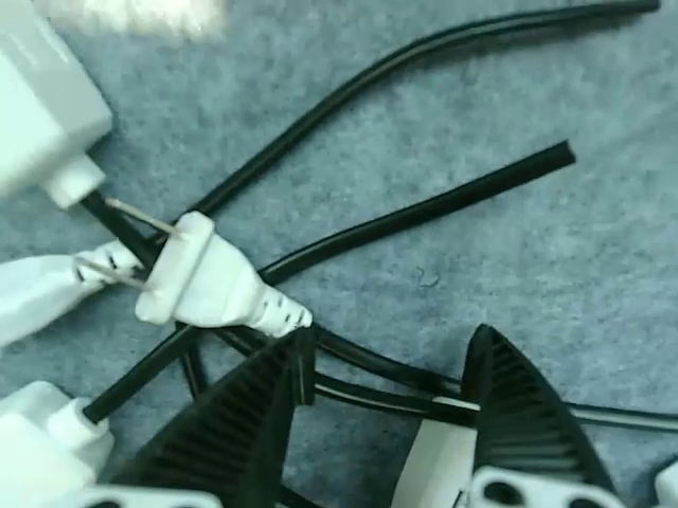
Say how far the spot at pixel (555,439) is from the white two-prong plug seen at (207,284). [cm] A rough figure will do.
9
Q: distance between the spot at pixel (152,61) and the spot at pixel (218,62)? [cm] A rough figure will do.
2
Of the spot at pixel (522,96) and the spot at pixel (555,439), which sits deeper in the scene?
spot at pixel (522,96)
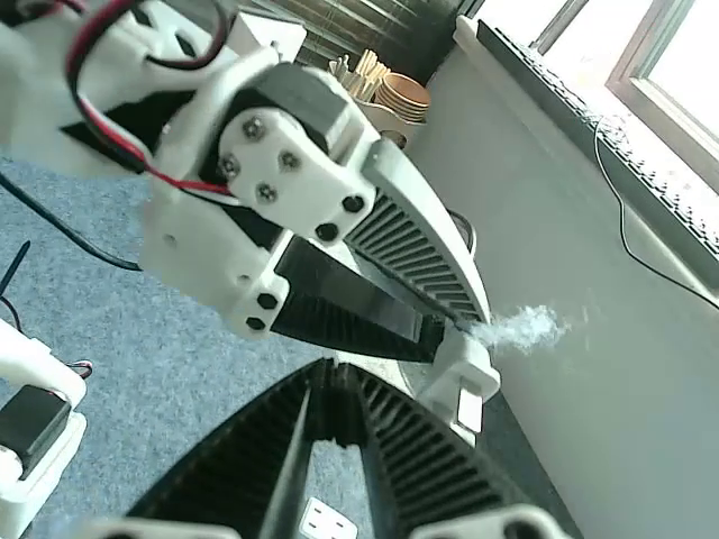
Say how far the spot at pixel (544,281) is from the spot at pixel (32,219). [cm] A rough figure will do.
52
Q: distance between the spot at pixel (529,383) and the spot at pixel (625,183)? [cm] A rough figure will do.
24
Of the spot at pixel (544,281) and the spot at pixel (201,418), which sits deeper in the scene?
spot at pixel (544,281)
